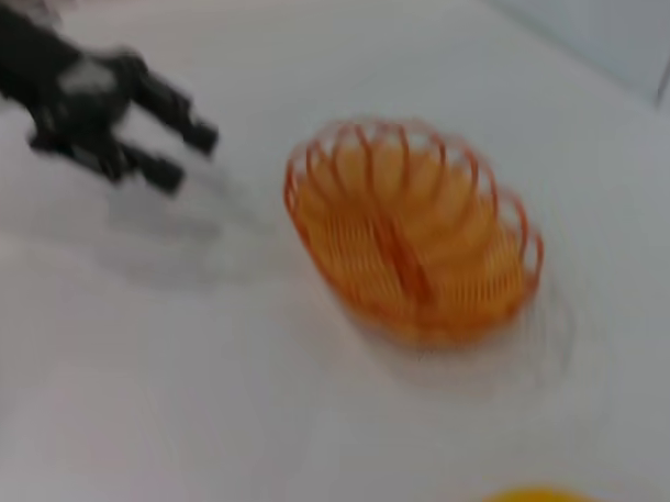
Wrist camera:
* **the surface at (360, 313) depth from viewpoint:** 35.6 centimetres
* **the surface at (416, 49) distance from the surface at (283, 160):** 19.1 centimetres
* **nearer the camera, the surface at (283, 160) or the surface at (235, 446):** The surface at (235, 446)
